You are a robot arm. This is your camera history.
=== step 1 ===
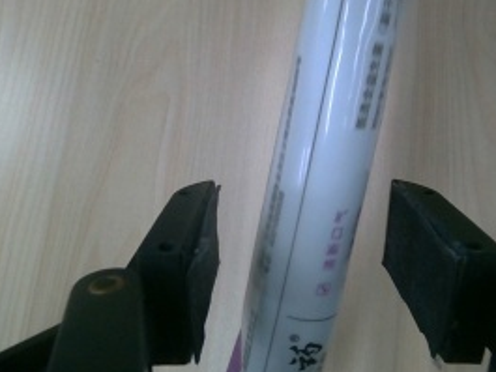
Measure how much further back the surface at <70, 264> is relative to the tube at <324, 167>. 138 millimetres
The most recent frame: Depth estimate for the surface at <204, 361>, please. 192 millimetres
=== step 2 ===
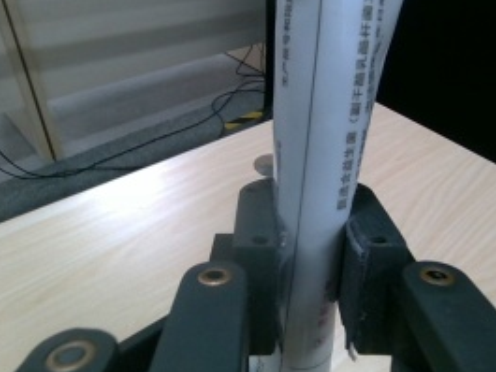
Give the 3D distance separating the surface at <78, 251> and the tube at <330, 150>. 363 millimetres
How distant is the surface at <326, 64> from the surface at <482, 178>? 522 millimetres
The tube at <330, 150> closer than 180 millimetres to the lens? yes
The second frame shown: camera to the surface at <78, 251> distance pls 387 millimetres
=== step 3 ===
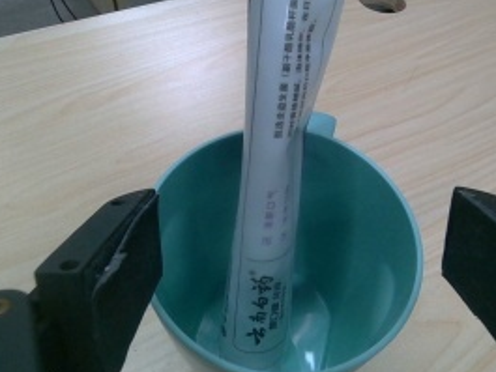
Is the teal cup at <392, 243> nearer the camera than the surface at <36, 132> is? yes
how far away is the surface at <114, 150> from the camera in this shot 273 millimetres
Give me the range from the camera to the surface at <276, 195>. 120 millimetres
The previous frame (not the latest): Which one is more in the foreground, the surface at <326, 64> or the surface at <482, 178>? the surface at <326, 64>
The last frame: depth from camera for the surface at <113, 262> 75 millimetres
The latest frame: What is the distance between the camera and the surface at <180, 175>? 140 millimetres
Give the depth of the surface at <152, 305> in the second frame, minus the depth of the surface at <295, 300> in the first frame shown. 259 millimetres
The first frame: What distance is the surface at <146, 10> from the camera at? 233 millimetres
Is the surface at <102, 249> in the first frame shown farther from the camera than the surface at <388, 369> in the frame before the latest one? no
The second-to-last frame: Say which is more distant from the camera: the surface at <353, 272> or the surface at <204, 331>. the surface at <353, 272>
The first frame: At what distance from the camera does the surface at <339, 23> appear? 74 millimetres
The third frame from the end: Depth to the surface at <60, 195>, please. 227 millimetres
